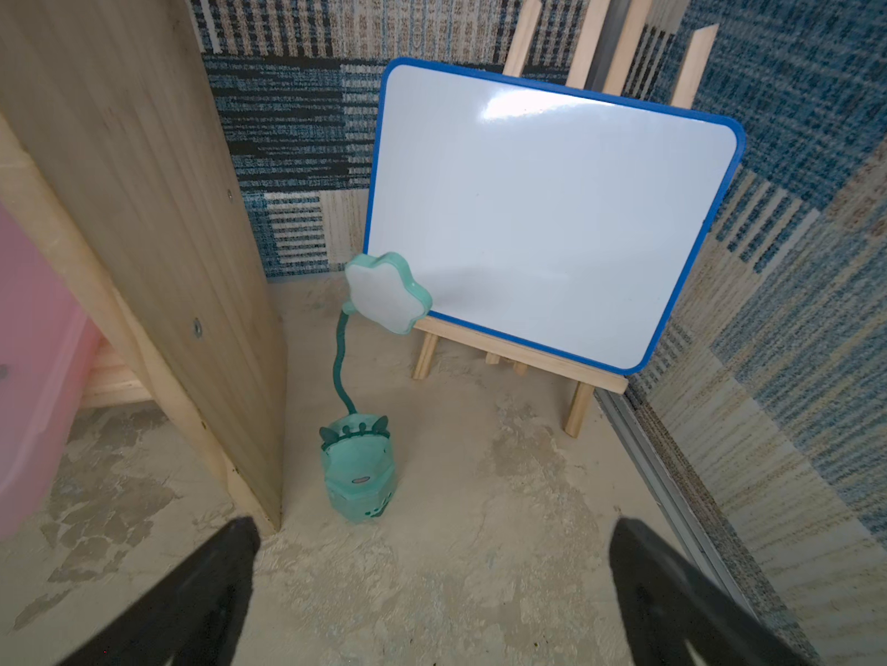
- Does the wooden easel fall outside a 20 centimetres radius around the gripper's fingertips?
[1] Yes
[2] No
- 1
- In this shot, which object is closer to the gripper's fingertips, the teal flower-headed lamp or the blue-framed whiteboard at (541, 213)?
[1] the teal flower-headed lamp
[2] the blue-framed whiteboard
- 1
